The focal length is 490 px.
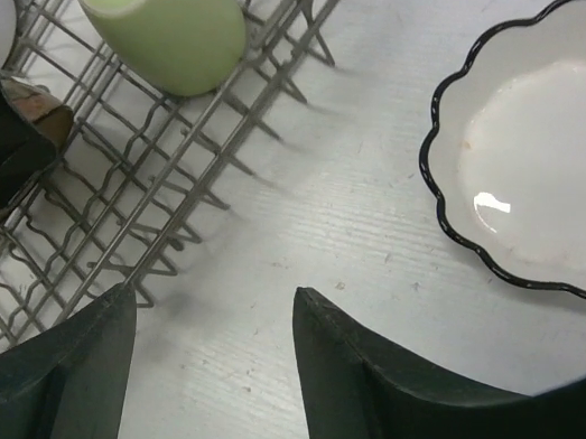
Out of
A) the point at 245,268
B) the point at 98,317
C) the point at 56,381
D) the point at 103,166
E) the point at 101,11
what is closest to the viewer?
the point at 56,381

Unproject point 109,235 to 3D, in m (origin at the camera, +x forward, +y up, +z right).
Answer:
(0.358, -0.012, -0.141)

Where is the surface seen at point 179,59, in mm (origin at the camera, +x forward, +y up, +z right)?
(288, 96, -68)

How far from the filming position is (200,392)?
12.53 inches

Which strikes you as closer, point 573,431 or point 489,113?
point 573,431

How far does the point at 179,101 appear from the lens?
0.354 meters

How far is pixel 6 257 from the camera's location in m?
0.388

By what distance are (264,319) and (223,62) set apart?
0.169 metres

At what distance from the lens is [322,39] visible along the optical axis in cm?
33.2

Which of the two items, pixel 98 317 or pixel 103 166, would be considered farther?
pixel 103 166

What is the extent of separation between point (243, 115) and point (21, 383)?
289 mm

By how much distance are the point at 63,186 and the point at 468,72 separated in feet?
0.998

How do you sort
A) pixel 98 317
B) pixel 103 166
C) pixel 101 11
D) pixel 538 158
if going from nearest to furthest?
pixel 98 317, pixel 101 11, pixel 538 158, pixel 103 166

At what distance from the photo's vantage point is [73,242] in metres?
0.367

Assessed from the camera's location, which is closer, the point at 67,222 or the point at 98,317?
the point at 98,317

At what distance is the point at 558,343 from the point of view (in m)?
0.265

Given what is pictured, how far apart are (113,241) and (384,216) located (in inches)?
7.01

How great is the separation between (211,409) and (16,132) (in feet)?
0.689

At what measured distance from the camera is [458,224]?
0.254 m

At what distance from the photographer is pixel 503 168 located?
0.918 feet

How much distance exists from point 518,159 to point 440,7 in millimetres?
107

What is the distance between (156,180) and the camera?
320 mm

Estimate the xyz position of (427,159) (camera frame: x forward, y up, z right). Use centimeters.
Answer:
(25.4, 2.9, 6.5)
